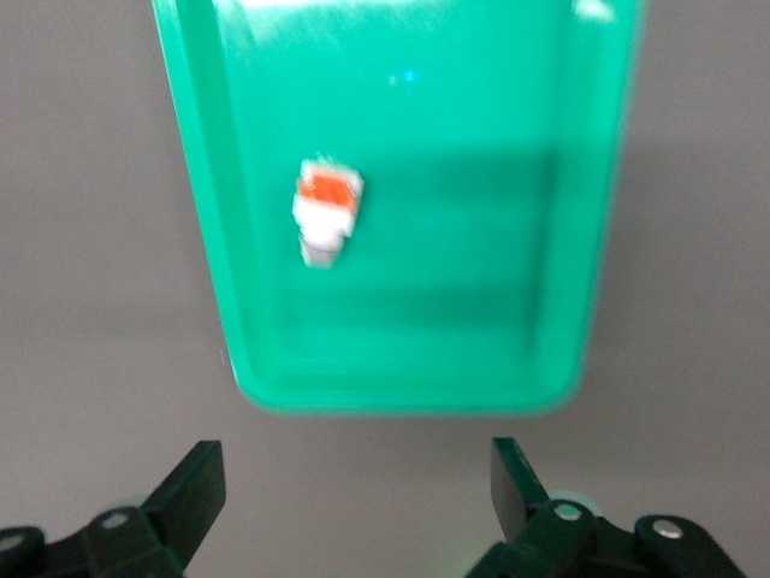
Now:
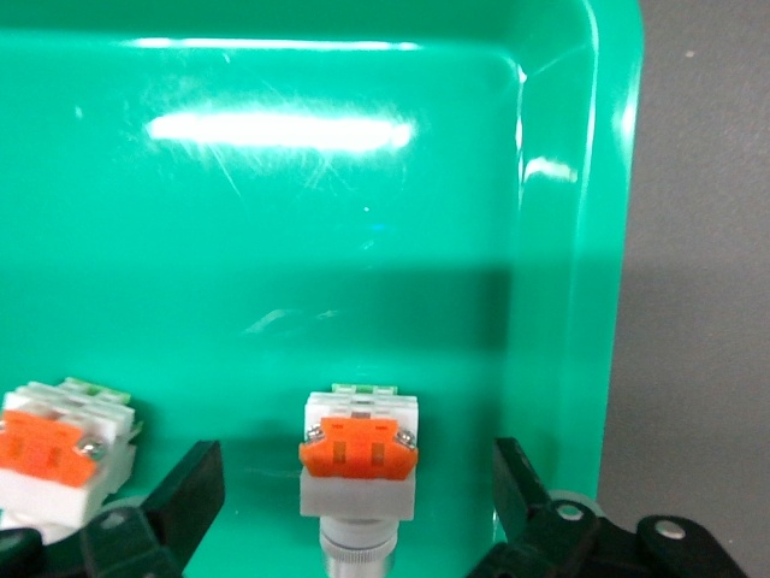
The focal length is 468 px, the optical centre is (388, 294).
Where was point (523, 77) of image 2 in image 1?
out of view
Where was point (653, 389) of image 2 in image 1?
[646, 150]
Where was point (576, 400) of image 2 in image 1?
[602, 147]
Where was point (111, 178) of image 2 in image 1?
[341, 39]
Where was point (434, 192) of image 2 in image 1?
[527, 35]
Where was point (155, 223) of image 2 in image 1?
[366, 65]
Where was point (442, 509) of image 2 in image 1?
[522, 228]
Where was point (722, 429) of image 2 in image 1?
[684, 173]
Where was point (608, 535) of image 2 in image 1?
on the gripper
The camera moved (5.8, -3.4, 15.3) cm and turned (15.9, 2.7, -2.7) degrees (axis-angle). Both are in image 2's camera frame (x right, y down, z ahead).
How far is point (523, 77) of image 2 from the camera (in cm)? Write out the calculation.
Same point in image 1: out of view, so can't triangulate
Depth ≈ 15.1 cm
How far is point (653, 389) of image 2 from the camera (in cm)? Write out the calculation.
Same point in image 1: (646, 150)
Lens distortion: small
Corrected for the turn = (646, 150) rotated by (-15.9, -2.7, 2.7) degrees = (611, 297)
Shift in y = 297 - 389 = -92 px
Pixels from centre = 297 - 294 = 3 px
Depth = (focal length · move down - pixels from centre · move ahead) / shift = (468 · (-3.4) - 3 · 15.3) / (-92) = (-1591.2 - 45.9) / (-92) = -1637.1 / (-92) = 17.8 cm
